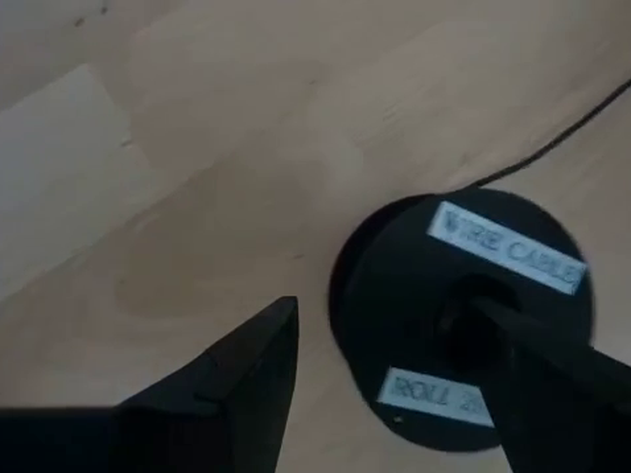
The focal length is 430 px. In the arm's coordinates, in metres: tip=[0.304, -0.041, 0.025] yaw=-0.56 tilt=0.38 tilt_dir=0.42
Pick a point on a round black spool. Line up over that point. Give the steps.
Round black spool: pixel (407, 279)
Where the gripper would land: (377, 312)
Offset right in the picture ≈ 0.008 m
Offset up in the picture ≈ 0.008 m
Picture right, in the arm's axes = (cos(yaw), sin(yaw)) = (cos(-0.56), sin(-0.56)) = (0.847, -0.531)
Picture up, in the arm's axes = (-sin(yaw), cos(yaw)) = (0.531, 0.847)
Move = offset right × picture right + offset up × picture up = 0.008 × (0.847, -0.531) + 0.008 × (0.531, 0.847) = (0.011, 0.003) m
New position = tip + move = (0.304, -0.041) + (0.011, 0.003) = (0.315, -0.038) m
Distance to move = √(0.011² + 0.003²) = 0.011 m
Lined up before moving (within 0.02 m)? 0.011 < 0.02, so yes
